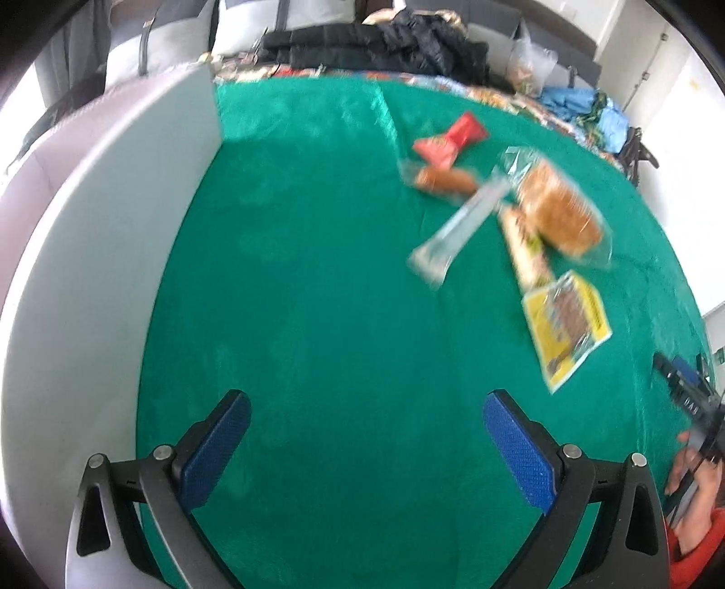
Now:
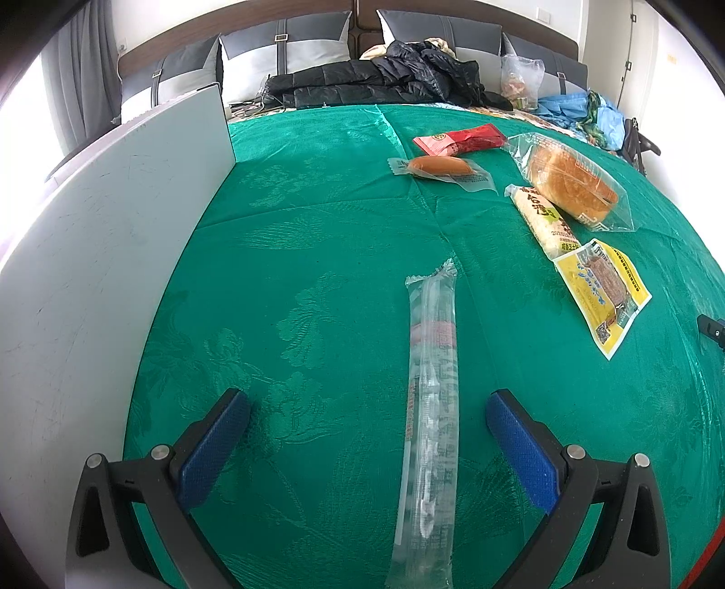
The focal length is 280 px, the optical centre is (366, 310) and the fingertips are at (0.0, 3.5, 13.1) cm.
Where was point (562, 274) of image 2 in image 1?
[528, 312]
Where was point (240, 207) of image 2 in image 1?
[229, 200]
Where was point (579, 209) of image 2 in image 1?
[562, 240]
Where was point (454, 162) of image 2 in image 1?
[450, 177]
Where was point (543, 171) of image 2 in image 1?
[535, 200]
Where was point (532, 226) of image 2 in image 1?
[512, 255]
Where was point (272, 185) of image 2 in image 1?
[262, 176]
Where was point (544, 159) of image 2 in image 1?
[539, 187]
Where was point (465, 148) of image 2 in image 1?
[461, 150]
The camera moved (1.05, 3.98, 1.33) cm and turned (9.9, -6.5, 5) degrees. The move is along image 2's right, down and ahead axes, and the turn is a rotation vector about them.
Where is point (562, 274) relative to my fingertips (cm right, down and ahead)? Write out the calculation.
In image 1: (528, 312)
Lens distortion: large, but it mostly cancels out here
Without the rotation = (528, 312) rotated by (-9.9, 6.5, -5) degrees = (578, 346)
Disparity in y = 346 - 274 = 72 px
Pixels from centre = 346 - 310 = 36 px
Depth = (focal length * move down - pixels from centre * move ahead) / disparity = (280 * 3.98 - 36 * 1.33) / 72 = (1114.4 - 47.88) / 72 = 1066.52 / 72 = 14.8 cm
Right of the camera ~ 12.8 cm
Down from the camera ~ -2.3 cm
From the fingertips = (right, down, depth) - fingertips = (12.8, -2.3, 14.8) - (0.0, 3.5, 13.1) = (12.8, -5.8, 1.7) cm
Between the fingers? no
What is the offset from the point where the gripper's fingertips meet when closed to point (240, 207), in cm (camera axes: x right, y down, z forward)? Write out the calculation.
In image 1: (229, 200)
Lens distortion: large, but it mostly cancels out here
Without the rotation = (229, 200) rotated by (-9.9, 6.5, -5) degrees = (266, 266)
Disparity in y = 266 - 207 = 59 px
Pixels from centre = 266 - 310 = -44 px
Depth = (focal length * move down - pixels from centre * move ahead) / disparity = (280 * 3.98 - (-44) * 1.33) / 59 = (1114.4 - (-58.52)) / 59 = 1172.92 / 59 = 19.9 cm
Right of the camera ~ -10.2 cm
Down from the camera ~ -8.3 cm
From the fingertips = (right, down, depth) - fingertips = (-10.2, -8.3, 19.9) - (0.0, 3.5, 13.1) = (-10.2, -11.8, 6.8) cm
Between the fingers? no
